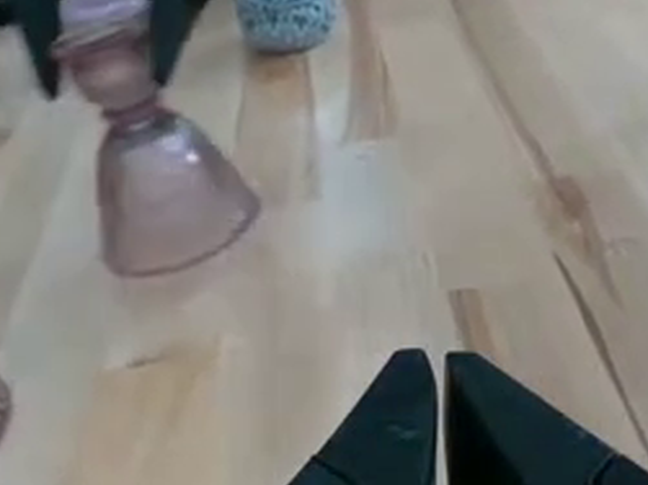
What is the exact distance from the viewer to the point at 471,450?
8.7cm

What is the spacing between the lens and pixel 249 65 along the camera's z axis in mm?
524

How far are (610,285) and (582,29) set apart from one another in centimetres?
23.7

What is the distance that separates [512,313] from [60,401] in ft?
0.541

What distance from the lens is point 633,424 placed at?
250mm

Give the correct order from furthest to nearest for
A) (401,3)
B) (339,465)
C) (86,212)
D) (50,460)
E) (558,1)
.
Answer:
(401,3), (558,1), (86,212), (50,460), (339,465)

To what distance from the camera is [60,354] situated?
0.326m

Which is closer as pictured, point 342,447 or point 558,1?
point 342,447

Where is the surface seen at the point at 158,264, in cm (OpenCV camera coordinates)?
(-6.8, 0.9, 35.2)

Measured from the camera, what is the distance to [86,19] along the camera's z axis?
311 mm

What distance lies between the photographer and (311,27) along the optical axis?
1.700ft

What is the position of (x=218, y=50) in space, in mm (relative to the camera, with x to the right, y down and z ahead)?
(-68, -125, 552)

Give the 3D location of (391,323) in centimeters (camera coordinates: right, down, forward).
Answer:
(2.5, 3.0, 30.7)

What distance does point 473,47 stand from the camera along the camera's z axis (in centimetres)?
49.1

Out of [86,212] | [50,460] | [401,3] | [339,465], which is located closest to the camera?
[339,465]

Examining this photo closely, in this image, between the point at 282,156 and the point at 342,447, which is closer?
the point at 342,447

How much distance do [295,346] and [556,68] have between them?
24.1cm

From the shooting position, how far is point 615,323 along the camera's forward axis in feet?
0.938

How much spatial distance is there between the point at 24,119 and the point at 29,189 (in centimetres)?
9.2

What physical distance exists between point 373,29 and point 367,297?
26.9cm

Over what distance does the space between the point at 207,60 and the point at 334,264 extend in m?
0.245

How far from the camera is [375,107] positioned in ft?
1.477

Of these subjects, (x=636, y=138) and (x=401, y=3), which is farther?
(x=401, y=3)
